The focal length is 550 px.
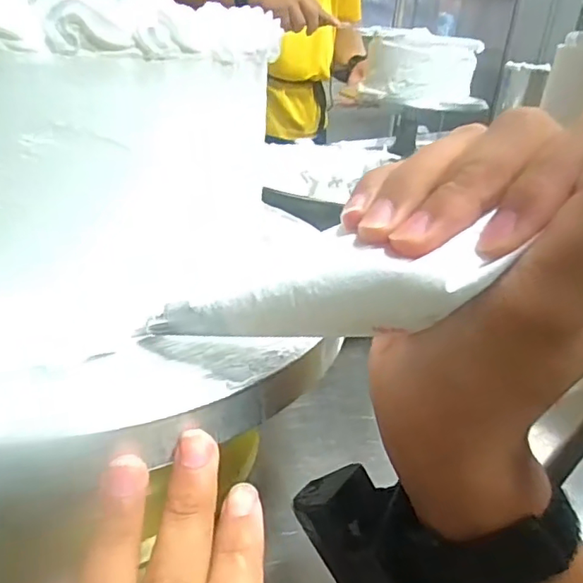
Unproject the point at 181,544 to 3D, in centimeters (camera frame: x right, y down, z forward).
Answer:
(-3.3, 7.6, 16.7)

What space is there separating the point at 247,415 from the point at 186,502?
0.040 m

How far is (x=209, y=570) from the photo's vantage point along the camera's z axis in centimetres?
16.9

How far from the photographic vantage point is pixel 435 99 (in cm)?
100.5

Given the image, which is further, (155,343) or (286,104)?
(286,104)

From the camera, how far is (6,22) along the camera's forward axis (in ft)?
0.519

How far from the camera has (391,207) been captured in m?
0.163

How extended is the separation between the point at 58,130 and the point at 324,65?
1209 millimetres

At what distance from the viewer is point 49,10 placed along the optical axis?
161mm

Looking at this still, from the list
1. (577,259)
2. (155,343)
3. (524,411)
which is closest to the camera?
(577,259)

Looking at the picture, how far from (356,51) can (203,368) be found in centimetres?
126.0

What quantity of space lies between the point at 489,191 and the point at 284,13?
3.323ft

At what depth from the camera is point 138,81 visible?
180 millimetres

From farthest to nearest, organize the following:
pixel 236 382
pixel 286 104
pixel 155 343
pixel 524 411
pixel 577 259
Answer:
pixel 286 104
pixel 155 343
pixel 236 382
pixel 524 411
pixel 577 259

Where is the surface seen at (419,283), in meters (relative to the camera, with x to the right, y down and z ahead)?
(0.035, -0.002, 0.151)

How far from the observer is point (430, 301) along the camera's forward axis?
0.153 meters

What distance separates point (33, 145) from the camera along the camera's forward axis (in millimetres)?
173

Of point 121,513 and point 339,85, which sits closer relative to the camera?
point 121,513

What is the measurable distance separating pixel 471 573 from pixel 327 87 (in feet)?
4.249

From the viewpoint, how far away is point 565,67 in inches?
27.40

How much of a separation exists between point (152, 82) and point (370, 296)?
3.98 inches

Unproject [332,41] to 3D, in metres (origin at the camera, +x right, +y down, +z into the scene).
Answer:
(0.097, -0.584, 1.296)

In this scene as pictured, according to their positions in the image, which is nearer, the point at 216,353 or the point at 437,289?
the point at 437,289
